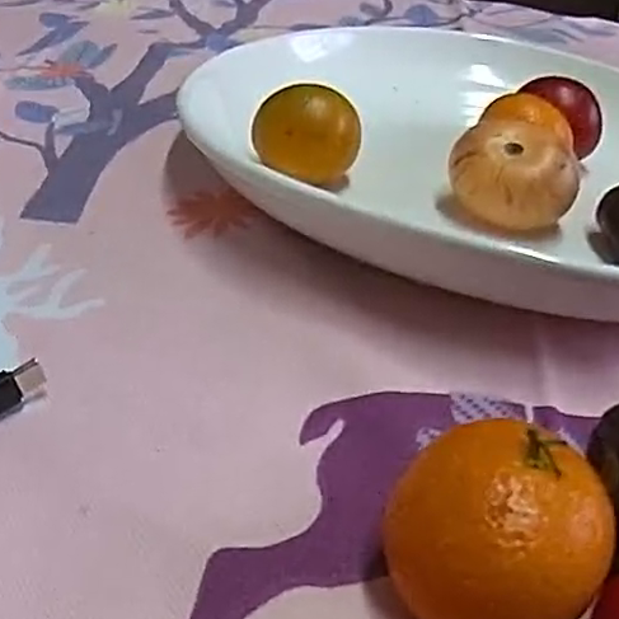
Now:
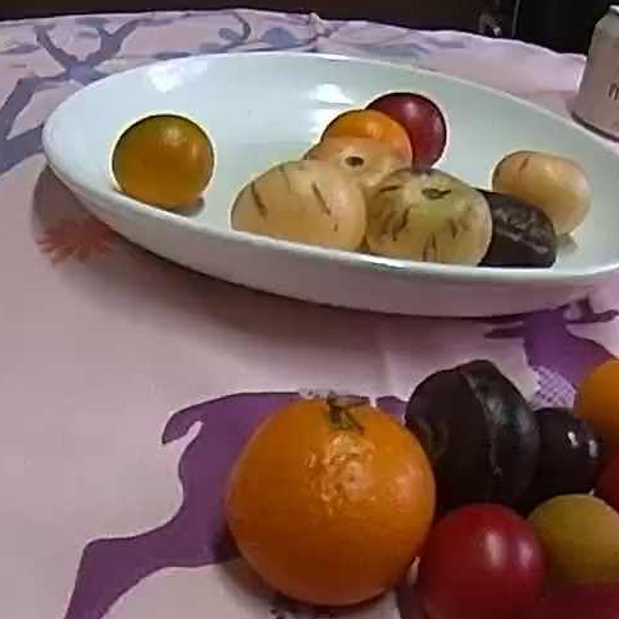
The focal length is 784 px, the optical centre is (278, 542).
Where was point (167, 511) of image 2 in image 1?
[302, 521]
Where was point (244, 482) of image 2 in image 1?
[406, 506]
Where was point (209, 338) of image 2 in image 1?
[353, 329]
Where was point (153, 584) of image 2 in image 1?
[284, 603]
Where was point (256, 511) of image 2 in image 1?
[419, 542]
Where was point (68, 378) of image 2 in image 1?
[199, 362]
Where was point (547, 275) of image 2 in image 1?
out of view
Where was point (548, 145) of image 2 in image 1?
out of view
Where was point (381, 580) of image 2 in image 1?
out of view
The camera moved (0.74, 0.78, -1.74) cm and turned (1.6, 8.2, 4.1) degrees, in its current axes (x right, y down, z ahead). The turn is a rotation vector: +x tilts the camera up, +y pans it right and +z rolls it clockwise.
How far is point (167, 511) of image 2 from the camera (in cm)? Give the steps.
Same point in image 1: (302, 521)
Lens distortion: small
With the camera's turn undone = (302, 521) rotated by (-1.6, -8.2, -4.1) degrees = (189, 545)
Disparity in y = 545 - 511 = 34 px
Pixels from centre = 545 - 542 = 3 px
Depth = (focal length * move down - pixels from centre * move ahead) / disparity = (784 * 0.78 - 3 * (-1.74)) / 34 = (611.52 - (-5.22)) / 34 = 616.74 / 34 = 18.1 cm
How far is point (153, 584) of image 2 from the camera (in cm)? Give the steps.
Same point in image 1: (284, 603)
Lens distortion: small
With the camera's turn undone = (284, 603) rotated by (-1.6, -8.2, -4.1) degrees = (176, 629)
Disparity in y = 629 - 584 = 45 px
Pixels from centre = 629 - 542 = 87 px
Depth = (focal length * move down - pixels from centre * move ahead) / disparity = (784 * 0.78 - 87 * (-1.74)) / 45 = (611.52 - (-151.38)) / 45 = 762.9 / 45 = 17.0 cm
